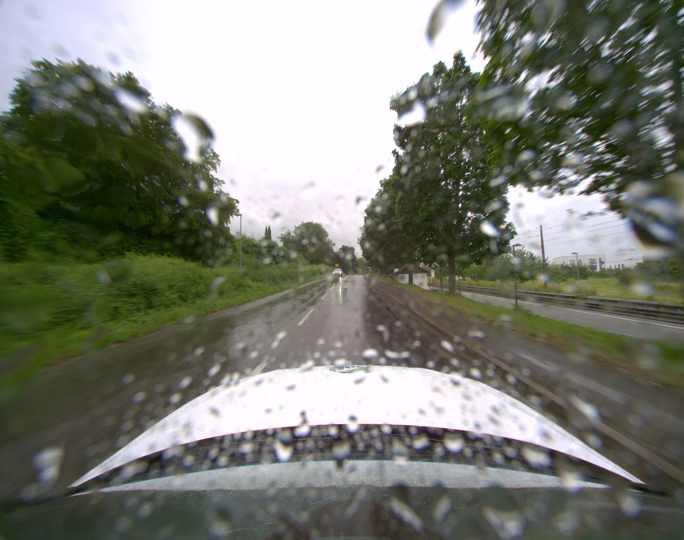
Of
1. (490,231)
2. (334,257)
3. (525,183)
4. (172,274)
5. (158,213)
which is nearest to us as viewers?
(525,183)

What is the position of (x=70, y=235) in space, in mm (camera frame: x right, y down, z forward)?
(-14662, -1716, 13590)

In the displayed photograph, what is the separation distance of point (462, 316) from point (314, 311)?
15.9 feet

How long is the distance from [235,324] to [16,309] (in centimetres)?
922

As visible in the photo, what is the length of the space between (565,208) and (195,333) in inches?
483

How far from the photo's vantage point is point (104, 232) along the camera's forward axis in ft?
52.4

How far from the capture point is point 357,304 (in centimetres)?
1115

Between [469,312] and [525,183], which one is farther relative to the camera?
[469,312]

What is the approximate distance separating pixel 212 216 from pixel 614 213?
2129 cm

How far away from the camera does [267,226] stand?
58729mm

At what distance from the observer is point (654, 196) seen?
4432mm

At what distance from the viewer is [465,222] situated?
42.7 feet

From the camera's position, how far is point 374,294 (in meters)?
15.6

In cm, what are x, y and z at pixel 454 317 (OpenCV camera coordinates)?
(308, 137, 733)

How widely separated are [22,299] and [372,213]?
72.3 feet

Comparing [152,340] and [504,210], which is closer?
[152,340]

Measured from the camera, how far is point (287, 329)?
6.36 m

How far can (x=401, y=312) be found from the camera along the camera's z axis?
901cm

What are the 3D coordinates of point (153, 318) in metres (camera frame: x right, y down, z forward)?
(-5.10, 1.30, 6.74)

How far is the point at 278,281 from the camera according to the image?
71.5ft

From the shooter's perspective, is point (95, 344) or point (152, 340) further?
point (152, 340)

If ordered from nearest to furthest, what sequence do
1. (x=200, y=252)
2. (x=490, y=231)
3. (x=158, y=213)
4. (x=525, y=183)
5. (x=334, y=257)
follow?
(x=525, y=183), (x=490, y=231), (x=158, y=213), (x=200, y=252), (x=334, y=257)

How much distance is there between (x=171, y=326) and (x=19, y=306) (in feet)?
9.11
